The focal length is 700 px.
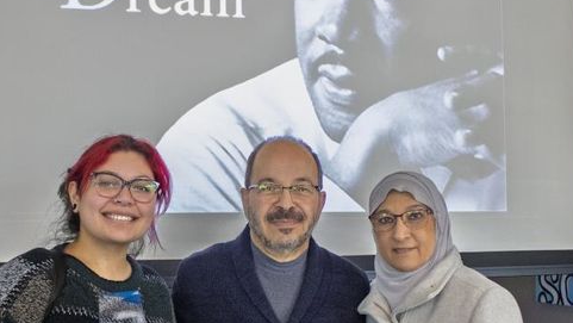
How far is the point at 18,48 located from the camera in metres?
2.03

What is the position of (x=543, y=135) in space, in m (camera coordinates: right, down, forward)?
(0.92, -0.09, 2.58)

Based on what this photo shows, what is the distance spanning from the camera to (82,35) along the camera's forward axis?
6.88ft

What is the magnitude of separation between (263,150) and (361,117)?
711mm

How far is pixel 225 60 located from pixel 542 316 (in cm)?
199

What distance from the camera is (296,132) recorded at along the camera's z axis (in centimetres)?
231

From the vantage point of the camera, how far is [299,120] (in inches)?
91.2

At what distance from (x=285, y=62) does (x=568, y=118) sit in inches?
42.6

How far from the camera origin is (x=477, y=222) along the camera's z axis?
8.03 feet

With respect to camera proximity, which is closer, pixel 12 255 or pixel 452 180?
pixel 12 255

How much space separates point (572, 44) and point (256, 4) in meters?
1.20

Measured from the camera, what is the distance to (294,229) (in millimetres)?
1650

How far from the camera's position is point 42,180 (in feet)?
6.67

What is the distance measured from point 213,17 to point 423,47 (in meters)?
0.75

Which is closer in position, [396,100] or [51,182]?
[51,182]

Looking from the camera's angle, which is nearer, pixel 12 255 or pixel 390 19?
pixel 12 255

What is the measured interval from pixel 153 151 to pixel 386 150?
3.69 feet

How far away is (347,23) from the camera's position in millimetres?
2410

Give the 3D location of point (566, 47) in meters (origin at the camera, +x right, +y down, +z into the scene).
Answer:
(1.02, -0.42, 2.65)

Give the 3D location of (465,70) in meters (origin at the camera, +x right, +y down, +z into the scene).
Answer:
(0.63, -0.32, 2.52)

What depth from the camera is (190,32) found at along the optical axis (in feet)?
7.29
